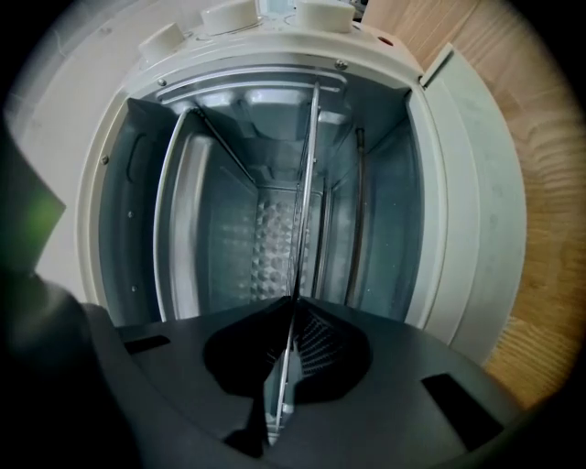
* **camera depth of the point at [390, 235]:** 9.6cm
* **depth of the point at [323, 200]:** 27.5cm
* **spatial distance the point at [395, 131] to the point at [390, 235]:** 8.8cm
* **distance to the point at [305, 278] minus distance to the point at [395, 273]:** 18.8cm
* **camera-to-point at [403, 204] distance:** 8.5cm
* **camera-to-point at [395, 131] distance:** 8.5cm
